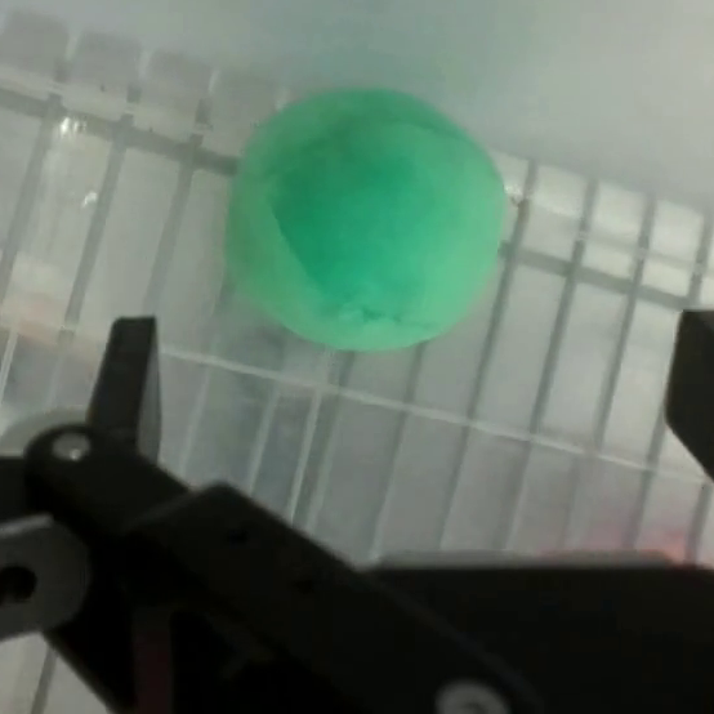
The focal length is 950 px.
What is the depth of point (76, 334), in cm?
25.9
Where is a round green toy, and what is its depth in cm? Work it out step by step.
Pixel: (366, 222)
Edge pixels: (238, 164), (489, 275)
Span in pixels = √((489 - 238)² + (275 - 164)²) = 274 px
Actual span ≈ 6.2 cm
Distance = focal length × actual span / span in pixels = 950 × 6.2 / 274 = 21.5 cm
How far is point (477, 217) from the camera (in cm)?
20.8
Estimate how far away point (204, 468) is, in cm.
26.4
